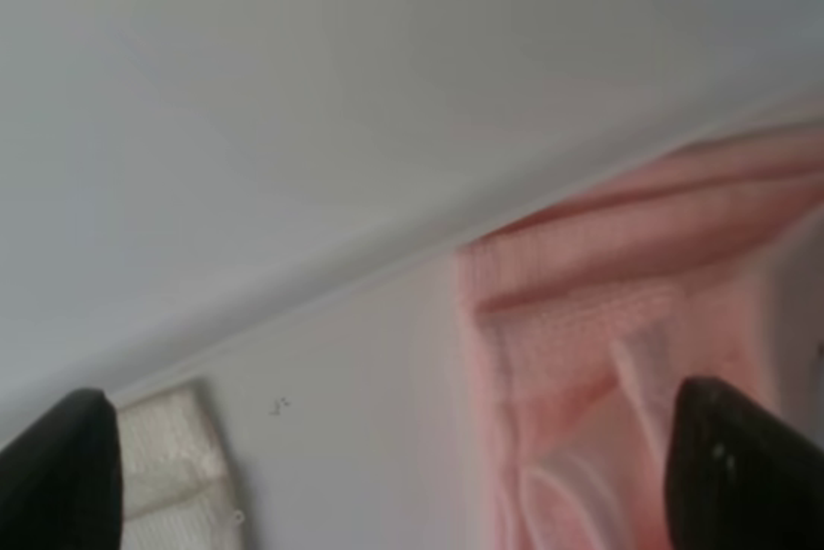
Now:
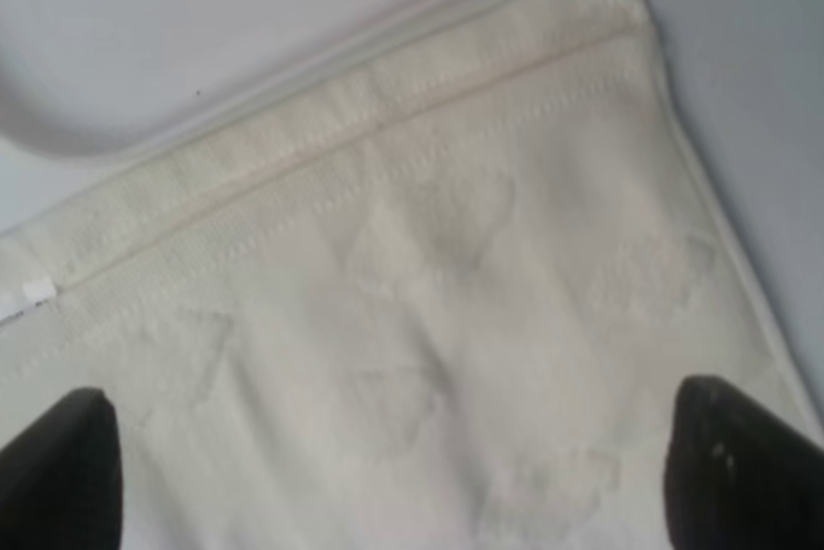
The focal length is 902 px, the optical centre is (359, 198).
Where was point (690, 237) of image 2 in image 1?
out of view
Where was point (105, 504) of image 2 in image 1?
on the gripper
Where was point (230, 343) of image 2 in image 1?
out of view
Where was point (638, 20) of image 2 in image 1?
[211, 473]
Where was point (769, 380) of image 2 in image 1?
out of view
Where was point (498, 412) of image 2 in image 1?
out of view
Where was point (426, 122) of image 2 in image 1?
out of view
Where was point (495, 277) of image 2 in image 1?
out of view
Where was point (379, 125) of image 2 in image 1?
out of view
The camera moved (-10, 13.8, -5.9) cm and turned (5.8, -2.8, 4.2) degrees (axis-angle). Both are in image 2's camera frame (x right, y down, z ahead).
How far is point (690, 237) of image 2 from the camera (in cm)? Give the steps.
Same point in image 1: out of view, so can't triangulate
Depth by eye ≈ 26.8 cm
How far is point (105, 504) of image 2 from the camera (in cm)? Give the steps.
Same point in image 1: it moves with the camera, so can't triangulate
Depth by eye ≈ 11.5 cm
